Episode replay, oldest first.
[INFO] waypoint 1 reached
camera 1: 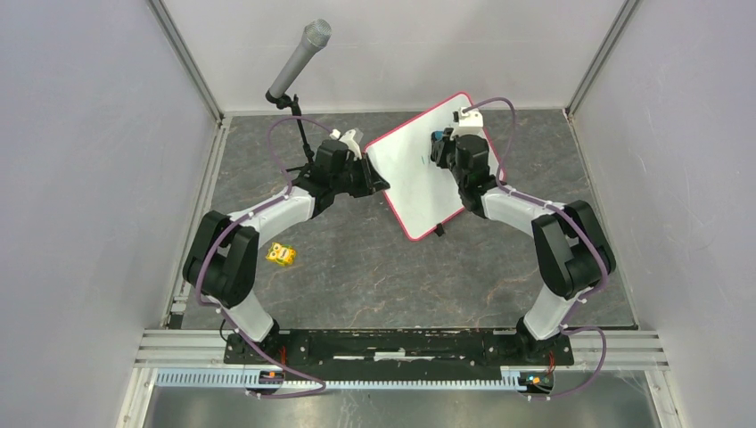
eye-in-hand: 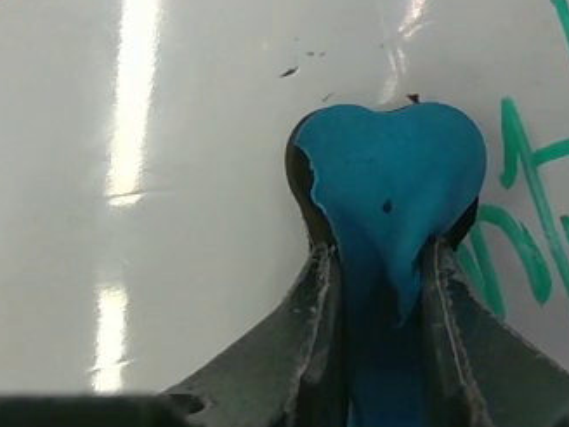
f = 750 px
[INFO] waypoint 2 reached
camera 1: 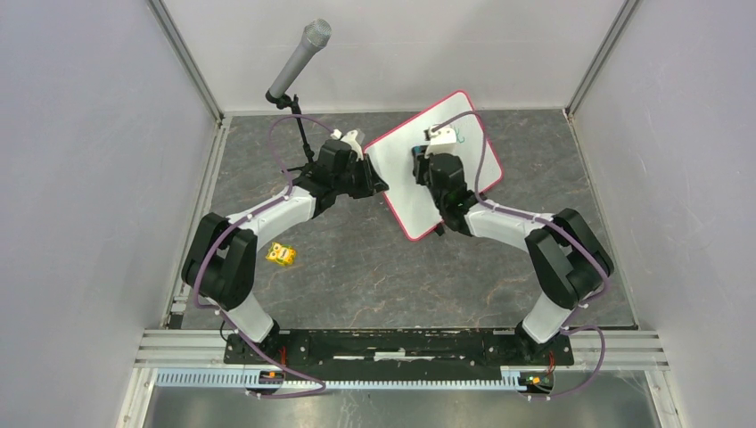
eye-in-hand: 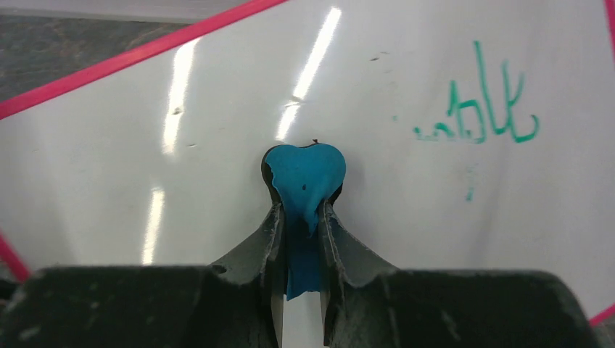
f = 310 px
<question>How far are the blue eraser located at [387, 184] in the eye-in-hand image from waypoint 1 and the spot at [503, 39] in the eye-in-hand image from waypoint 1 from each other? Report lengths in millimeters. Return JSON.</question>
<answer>{"result_mm": 50}</answer>
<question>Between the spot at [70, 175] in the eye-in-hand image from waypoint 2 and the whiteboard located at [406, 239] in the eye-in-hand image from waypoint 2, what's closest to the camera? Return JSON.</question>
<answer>{"result": "spot at [70, 175] in the eye-in-hand image from waypoint 2"}</answer>
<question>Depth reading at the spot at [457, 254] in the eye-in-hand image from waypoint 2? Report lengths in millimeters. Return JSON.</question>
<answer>{"result_mm": 213}</answer>
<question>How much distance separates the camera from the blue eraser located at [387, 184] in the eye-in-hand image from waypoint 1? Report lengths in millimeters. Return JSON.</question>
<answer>{"result_mm": 139}</answer>
